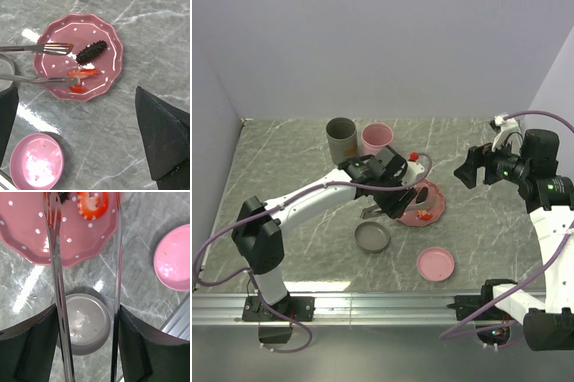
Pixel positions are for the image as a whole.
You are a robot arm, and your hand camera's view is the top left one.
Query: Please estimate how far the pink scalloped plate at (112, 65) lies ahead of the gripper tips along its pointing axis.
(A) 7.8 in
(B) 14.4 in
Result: A
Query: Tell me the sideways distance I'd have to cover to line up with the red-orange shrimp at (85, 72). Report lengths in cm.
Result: right: 1.0 cm
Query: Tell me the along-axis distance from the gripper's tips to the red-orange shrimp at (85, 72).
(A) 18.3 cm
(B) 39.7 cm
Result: A
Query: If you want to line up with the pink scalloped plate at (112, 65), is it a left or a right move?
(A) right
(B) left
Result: A
